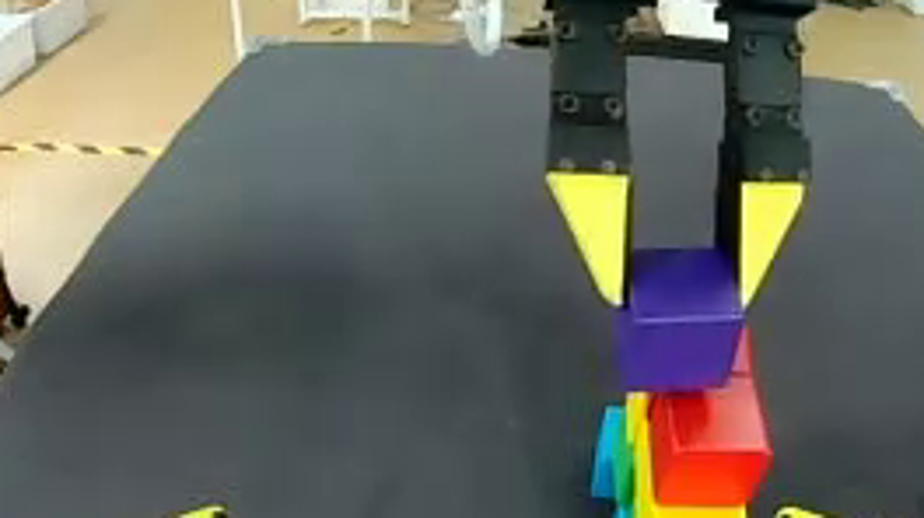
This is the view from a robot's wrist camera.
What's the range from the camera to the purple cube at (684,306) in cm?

19.5 centimeters

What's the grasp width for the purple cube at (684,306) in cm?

3.3 centimeters

